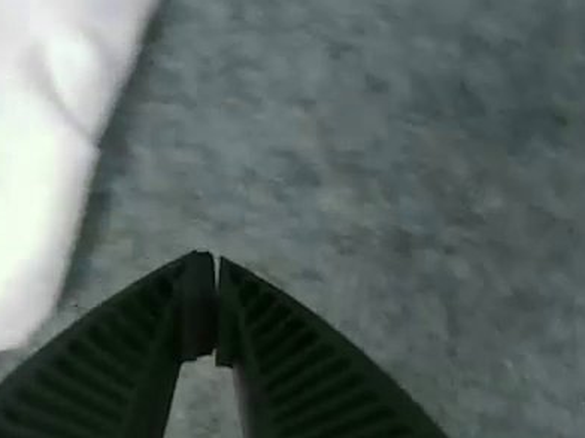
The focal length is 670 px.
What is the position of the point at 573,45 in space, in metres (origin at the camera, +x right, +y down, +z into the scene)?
(0.096, -0.060, 0.232)

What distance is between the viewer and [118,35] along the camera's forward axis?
0.209 m

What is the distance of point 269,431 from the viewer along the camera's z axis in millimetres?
91

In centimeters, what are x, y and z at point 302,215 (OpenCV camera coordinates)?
(0.3, -0.1, 23.7)

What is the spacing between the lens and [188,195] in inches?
9.03

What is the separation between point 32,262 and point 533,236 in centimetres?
17.7

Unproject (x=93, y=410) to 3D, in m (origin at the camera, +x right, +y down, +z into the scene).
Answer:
(-0.027, 0.026, 0.091)

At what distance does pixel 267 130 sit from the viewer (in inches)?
8.94

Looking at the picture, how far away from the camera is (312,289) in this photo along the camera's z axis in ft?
0.805

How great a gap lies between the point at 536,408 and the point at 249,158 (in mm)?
149

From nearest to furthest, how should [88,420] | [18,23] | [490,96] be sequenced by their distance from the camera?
[88,420]
[18,23]
[490,96]

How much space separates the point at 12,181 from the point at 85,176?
2.3 cm

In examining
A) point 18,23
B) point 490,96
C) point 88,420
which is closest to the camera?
point 88,420

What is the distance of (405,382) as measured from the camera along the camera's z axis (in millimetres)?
261

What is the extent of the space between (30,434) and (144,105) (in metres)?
0.149

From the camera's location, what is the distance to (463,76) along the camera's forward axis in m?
0.231

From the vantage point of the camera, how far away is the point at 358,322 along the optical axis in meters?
0.251

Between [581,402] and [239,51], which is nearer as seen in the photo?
[239,51]

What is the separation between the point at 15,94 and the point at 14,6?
1.09 inches

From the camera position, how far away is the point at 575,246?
0.256m

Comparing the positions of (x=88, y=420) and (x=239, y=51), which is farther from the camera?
(x=239, y=51)

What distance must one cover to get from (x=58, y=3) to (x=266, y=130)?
7.8 cm

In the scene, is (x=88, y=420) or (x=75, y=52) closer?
(x=88, y=420)
